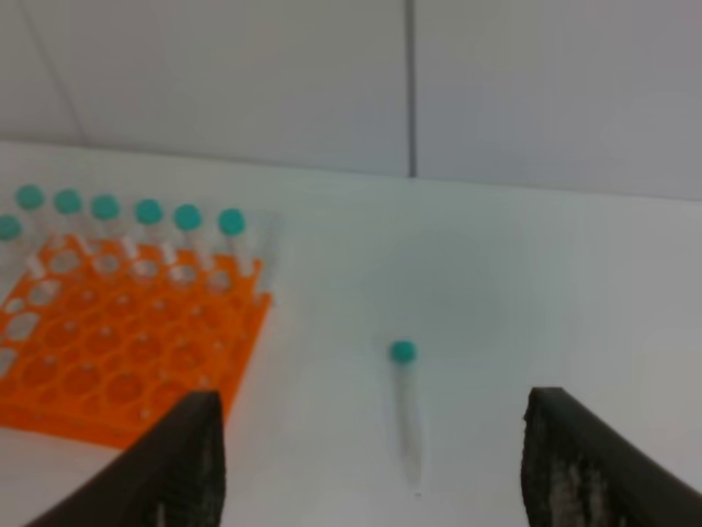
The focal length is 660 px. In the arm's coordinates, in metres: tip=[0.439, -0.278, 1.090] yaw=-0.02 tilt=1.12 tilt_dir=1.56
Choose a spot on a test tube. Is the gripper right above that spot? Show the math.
Test tube: pixel (407, 405)
Spot straight below the gripper: below the image
Gap right in the image ≈ 0.038 m
Gap up in the image ≈ 0.212 m
Image right, in the arm's axes = (cos(yaw), sin(yaw)) = (cos(-0.02), sin(-0.02)) = (1.000, -0.020)
Image up, in the arm's axes = (-sin(yaw), cos(yaw)) = (0.020, 1.000)
Move = gap right × image right + gap up × image up = 0.038 × (1.000, -0.020) + 0.212 × (0.020, 1.000) = (0.042, 0.211) m
New position = tip + move = (0.439, -0.278) + (0.042, 0.211) = (0.481, -0.067) m
Distance to move = √(0.042² + 0.211²) = 0.215 m
Lined up (within 0.02 m)? 0.215 ≥ 0.02, so no
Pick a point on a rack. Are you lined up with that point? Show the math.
Rack: pixel (120, 352)
Spot straight below the gripper: below the image
Gap right in the image ≈ -0.184 m
Gap up in the image ≈ 0.235 m
Image right, in the arm's axes = (cos(yaw), sin(yaw)) = (cos(-0.02), sin(-0.02)) = (1.000, -0.020)
Image up, in the arm's axes = (-sin(yaw), cos(yaw)) = (0.020, 1.000)
Move = gap right × image right + gap up × image up = -0.184 × (1.000, -0.020) + 0.235 × (0.020, 1.000) = (-0.179, 0.239) m
New position = tip + move = (0.439, -0.278) + (-0.179, 0.239) = (0.260, -0.039) m
Distance to move = √((-0.179)² + 0.239²) = 0.299 m
Lined up (within 0.02 m)? 0.299 ≥ 0.02, so no
